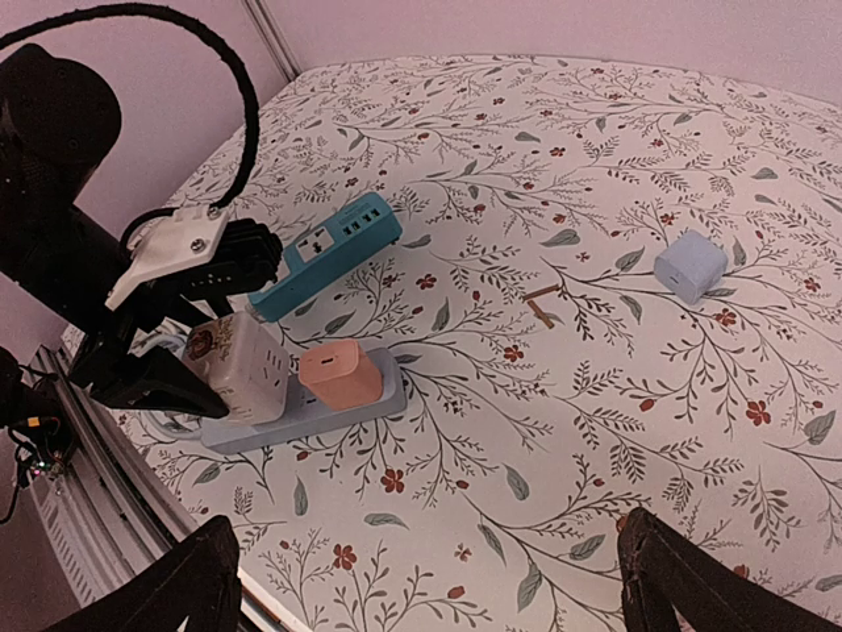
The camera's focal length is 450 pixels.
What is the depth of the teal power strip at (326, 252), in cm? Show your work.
Actual size ≈ 15.7 cm
Edge pixels: (250, 304), (391, 209)
Size in the image = √((391 − 250)² + (304 − 209)²) = 170 px
Distance = focal length × actual size ÷ size in the image = 450 × 15.7 ÷ 170 = 41.6 cm
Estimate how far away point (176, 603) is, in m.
0.064
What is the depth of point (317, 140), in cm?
60.6
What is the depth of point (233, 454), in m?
0.340
